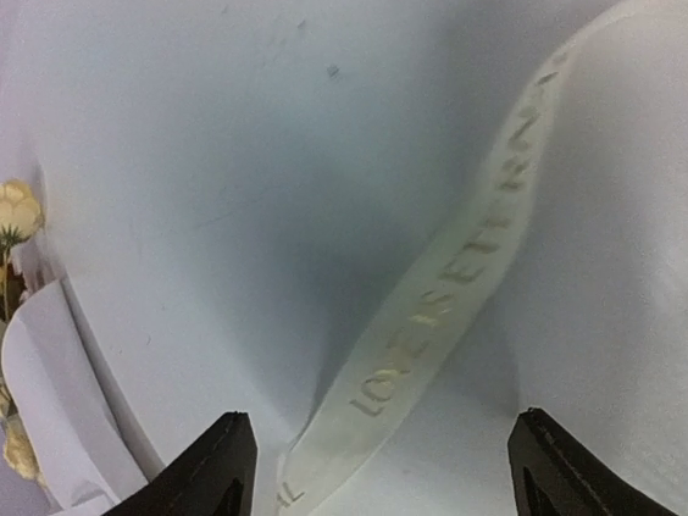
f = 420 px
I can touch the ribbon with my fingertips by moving 1.6 cm right, 2.6 cm up and 2.7 cm forward.
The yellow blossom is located 28.8 cm from the end effector's fingertips.
